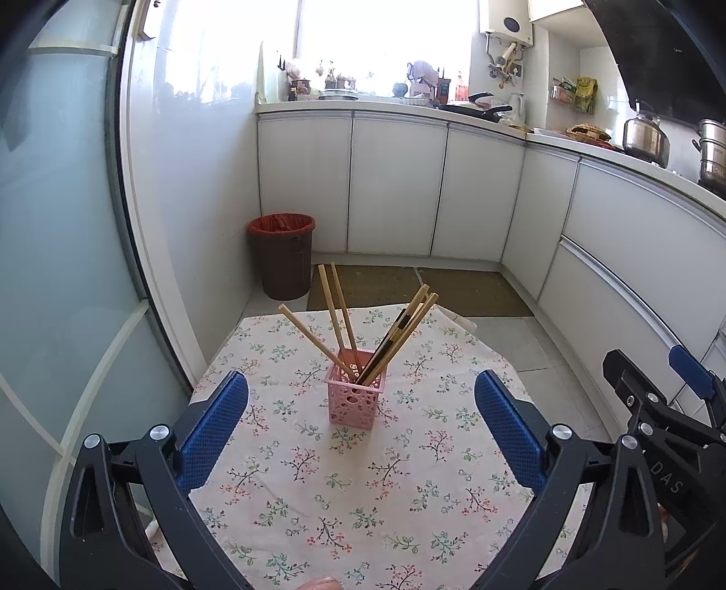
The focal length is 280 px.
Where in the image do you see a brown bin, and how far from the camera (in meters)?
[282, 254], 0.995 meters

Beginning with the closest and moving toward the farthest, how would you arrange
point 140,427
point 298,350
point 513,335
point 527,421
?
point 527,421 → point 140,427 → point 298,350 → point 513,335

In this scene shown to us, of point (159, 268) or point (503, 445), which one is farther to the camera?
point (159, 268)

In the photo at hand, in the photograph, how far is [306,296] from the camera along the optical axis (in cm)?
114.8

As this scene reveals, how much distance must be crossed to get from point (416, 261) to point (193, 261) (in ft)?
3.376

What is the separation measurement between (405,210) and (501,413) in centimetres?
120.4

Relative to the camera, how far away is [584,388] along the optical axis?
2.409 ft

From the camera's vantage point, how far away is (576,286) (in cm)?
78.8

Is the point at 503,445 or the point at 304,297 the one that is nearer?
the point at 503,445

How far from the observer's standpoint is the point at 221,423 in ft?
0.276

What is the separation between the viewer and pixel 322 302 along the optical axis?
1.112 metres

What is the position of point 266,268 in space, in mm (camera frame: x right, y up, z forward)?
(-377, 111, 1040)

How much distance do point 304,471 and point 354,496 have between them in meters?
0.077

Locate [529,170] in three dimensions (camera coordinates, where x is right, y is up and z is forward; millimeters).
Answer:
(762, 580, 1022)

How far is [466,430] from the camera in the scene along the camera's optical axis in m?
0.391

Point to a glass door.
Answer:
(55, 227)

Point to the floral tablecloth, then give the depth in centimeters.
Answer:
(363, 477), 32.6 centimeters

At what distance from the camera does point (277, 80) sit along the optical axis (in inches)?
41.02

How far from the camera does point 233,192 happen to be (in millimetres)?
858

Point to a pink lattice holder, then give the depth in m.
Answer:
(355,395), 0.358 m

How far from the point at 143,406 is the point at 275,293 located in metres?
0.826
